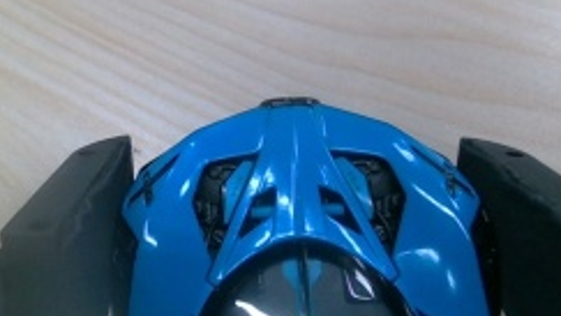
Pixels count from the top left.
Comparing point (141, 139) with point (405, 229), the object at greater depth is point (141, 139).
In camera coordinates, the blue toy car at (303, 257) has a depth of 69 millimetres.
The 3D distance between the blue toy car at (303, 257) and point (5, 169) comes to 117 millimetres.
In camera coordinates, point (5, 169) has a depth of 148 millimetres.
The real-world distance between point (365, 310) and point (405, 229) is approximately 13 millimetres.
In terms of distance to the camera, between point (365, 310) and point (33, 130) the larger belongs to point (33, 130).
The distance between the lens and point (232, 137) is 80 millimetres.
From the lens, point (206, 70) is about 162 millimetres away.
